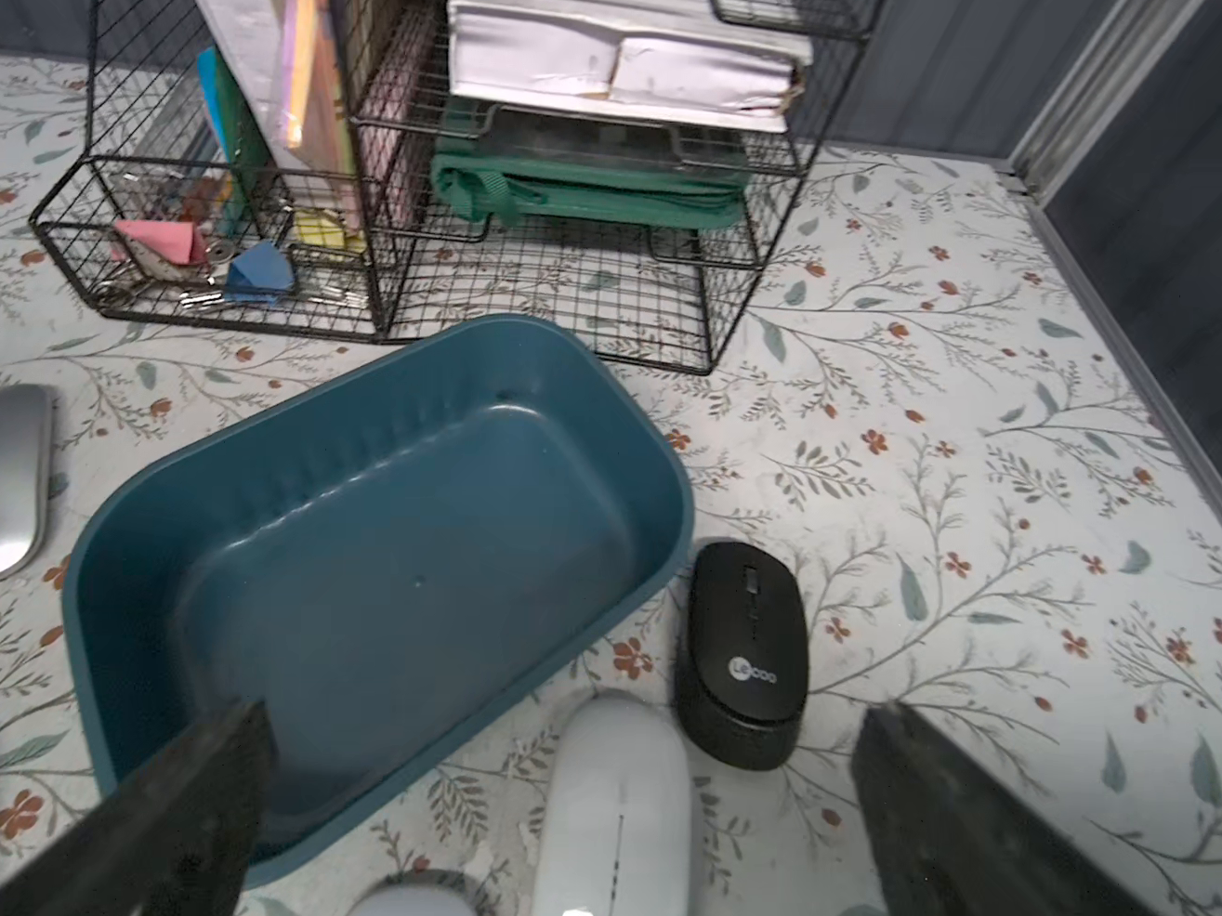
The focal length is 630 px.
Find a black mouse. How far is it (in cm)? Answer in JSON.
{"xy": [744, 651], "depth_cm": 29.1}
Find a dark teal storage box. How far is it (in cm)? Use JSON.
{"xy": [381, 566], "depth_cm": 32.4}
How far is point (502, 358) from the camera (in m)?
0.369
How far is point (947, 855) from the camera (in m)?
0.079
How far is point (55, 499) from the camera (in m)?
0.330
